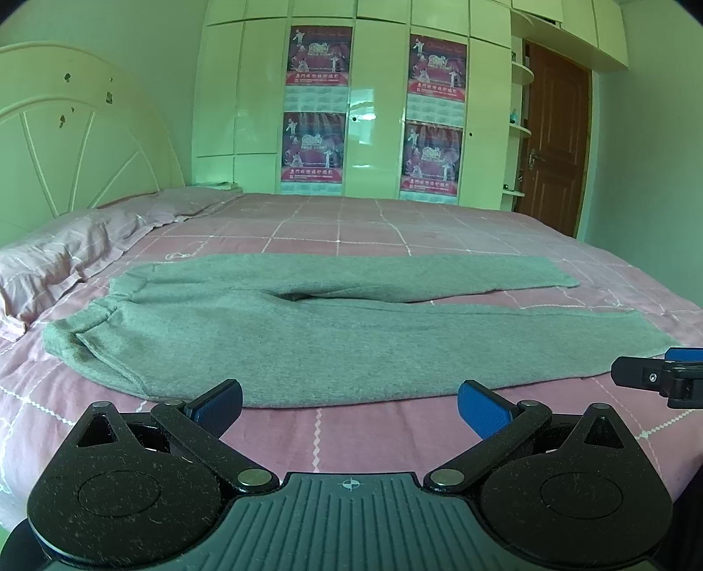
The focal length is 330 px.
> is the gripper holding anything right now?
No, the jaws are open and nothing is between them.
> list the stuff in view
I can see a bed with a pink cover, grey pants, a pillow, a headboard, cabinets with posters on them, shelves, a brown door and black gripper parts with blue pads.
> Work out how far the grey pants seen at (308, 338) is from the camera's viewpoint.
approximately 34.5 centimetres
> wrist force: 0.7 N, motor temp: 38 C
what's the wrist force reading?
The wrist force is 0.7 N.
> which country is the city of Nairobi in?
Kenya
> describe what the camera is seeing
A pair of grey pants is laid out on a pink bed in a bedroom, with cabinets and a door behind it and an open gripper in the foreground.
